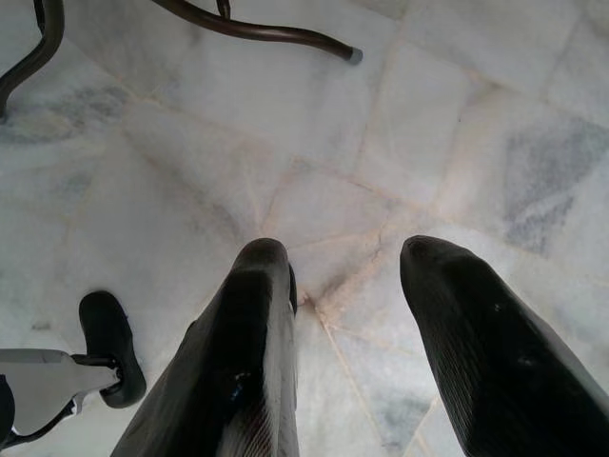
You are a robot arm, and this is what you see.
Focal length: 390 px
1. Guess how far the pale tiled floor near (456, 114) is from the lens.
66.7 cm
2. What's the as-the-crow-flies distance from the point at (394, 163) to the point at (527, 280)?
30.3 cm
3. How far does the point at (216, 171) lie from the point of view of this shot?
66.0 cm
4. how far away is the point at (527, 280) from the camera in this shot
65.5 cm
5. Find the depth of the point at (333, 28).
67.3 cm
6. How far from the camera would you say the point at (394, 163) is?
66.1 cm
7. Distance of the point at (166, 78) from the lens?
66.9 cm
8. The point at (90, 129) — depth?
66.6 cm
